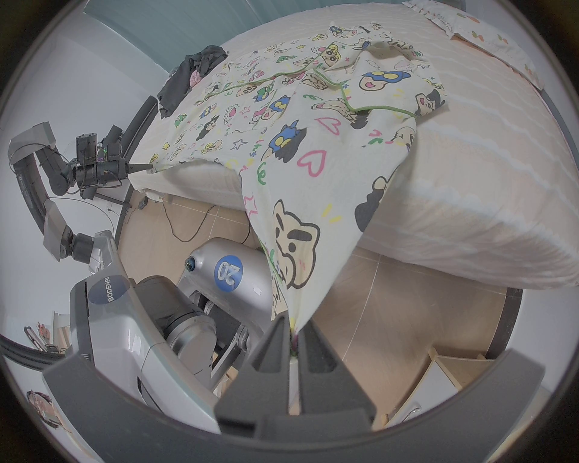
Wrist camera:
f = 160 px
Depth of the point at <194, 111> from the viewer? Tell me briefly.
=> Maybe 33 cm.
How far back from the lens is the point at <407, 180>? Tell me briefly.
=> Depth: 13 cm.
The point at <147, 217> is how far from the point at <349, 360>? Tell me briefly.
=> About 194 cm, straight-line.
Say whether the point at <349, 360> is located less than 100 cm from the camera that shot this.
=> Yep
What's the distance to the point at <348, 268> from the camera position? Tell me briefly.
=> 51 cm or so.
